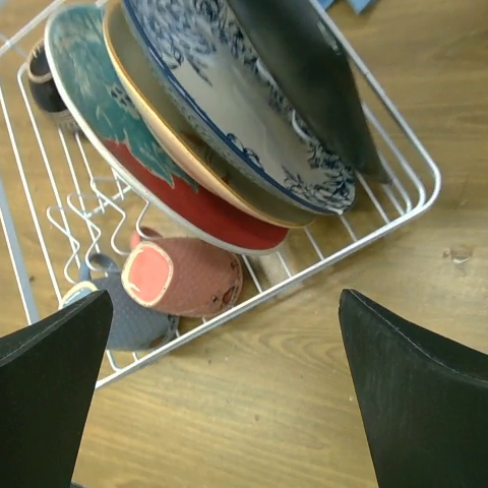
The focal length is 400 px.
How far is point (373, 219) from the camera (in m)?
0.343
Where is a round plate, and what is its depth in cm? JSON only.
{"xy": [88, 85], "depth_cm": 21.7}
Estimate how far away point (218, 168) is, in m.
0.219
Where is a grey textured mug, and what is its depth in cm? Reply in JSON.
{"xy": [140, 327], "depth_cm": 32.1}
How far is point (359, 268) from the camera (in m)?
0.341
